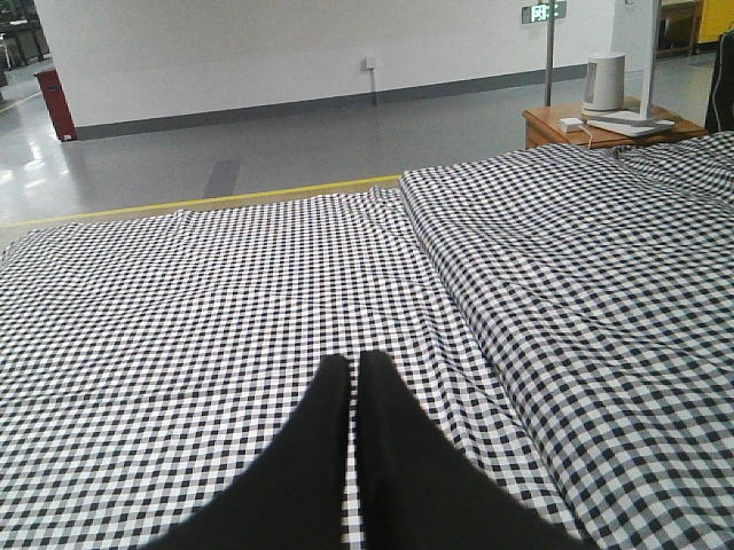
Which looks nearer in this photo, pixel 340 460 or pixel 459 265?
pixel 340 460

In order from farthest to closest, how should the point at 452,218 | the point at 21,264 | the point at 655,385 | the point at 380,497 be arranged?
the point at 21,264
the point at 452,218
the point at 655,385
the point at 380,497

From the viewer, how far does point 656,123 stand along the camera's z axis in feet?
5.576

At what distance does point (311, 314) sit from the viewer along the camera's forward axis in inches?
38.45

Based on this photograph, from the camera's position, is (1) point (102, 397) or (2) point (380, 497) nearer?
(2) point (380, 497)

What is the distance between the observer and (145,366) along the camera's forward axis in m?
0.887

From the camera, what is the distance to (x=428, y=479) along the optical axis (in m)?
0.073

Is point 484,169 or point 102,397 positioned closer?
point 102,397

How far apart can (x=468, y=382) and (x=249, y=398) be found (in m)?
0.303

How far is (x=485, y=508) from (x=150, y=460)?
2.395 ft

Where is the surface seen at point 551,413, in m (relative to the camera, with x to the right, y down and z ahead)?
(0.220, 0.179, 0.638)

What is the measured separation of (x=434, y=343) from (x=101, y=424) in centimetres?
47.9

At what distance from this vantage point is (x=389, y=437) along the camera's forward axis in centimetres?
8.4

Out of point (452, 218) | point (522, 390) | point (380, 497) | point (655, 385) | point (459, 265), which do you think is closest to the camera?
point (380, 497)

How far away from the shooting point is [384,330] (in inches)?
35.92

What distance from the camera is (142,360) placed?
2.955 feet

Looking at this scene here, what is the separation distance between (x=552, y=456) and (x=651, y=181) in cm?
74.9

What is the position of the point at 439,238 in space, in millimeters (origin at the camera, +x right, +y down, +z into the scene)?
(165, -25, 1089)

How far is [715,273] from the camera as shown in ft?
2.598

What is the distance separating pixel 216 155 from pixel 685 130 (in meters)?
2.896

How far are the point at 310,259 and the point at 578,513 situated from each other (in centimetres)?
72.7

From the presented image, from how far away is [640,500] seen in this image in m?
0.510

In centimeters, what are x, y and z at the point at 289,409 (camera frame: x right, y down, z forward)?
(-8.6, 21.2, 76.7)
